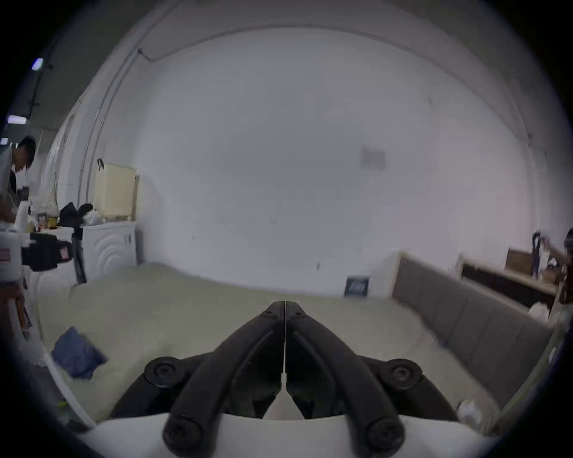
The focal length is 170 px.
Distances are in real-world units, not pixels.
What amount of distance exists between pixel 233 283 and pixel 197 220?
55.6 centimetres

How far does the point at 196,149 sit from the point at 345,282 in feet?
5.093

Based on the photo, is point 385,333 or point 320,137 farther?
point 320,137

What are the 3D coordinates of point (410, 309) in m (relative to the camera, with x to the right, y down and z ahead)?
(0.729, 0.473, 0.748)

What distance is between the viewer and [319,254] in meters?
1.137

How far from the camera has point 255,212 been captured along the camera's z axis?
1.154 m

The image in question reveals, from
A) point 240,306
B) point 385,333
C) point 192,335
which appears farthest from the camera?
point 240,306

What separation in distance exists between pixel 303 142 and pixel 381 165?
58.8 centimetres

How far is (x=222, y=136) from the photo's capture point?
3.722 feet

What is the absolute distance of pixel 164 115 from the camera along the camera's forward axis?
3.781ft

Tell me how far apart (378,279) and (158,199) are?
193.1cm

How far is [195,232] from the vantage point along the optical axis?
1.201m

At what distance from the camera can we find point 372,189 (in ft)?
3.532

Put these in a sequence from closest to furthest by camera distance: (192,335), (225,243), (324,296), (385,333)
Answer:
1. (192,335)
2. (385,333)
3. (324,296)
4. (225,243)

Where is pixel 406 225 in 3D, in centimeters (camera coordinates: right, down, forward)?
(89.6, -2.7, 106.9)

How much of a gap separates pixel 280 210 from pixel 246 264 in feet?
1.476

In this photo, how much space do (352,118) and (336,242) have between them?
93.8 centimetres

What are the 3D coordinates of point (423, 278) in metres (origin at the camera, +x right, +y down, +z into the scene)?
(0.765, 0.274, 0.722)

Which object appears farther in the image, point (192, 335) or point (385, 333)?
point (385, 333)

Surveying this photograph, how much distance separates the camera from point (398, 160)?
1036 millimetres

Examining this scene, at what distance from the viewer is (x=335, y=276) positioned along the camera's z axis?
1136mm

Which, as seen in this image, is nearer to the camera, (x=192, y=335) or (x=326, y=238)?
(x=192, y=335)

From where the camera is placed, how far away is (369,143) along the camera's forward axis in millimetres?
1046
